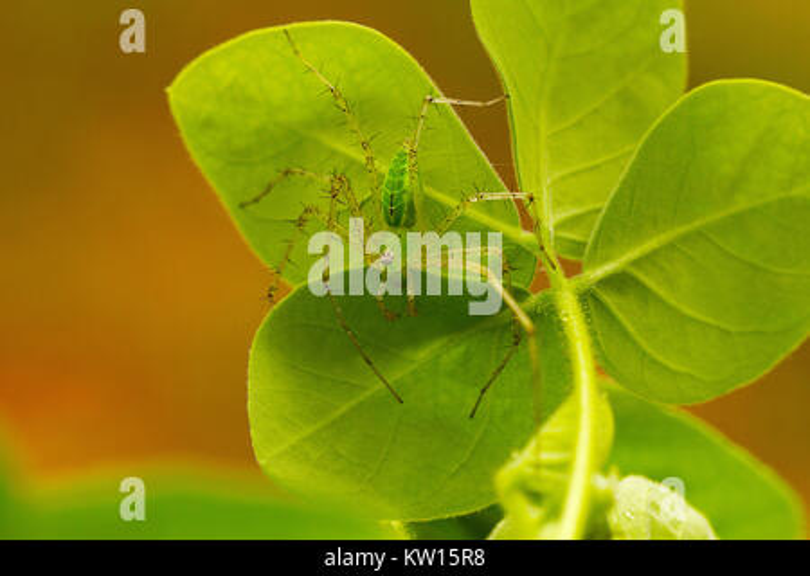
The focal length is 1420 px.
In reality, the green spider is 39 millimeters wide.
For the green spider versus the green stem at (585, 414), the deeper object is the green spider.
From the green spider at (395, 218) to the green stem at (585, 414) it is 59 millimeters.
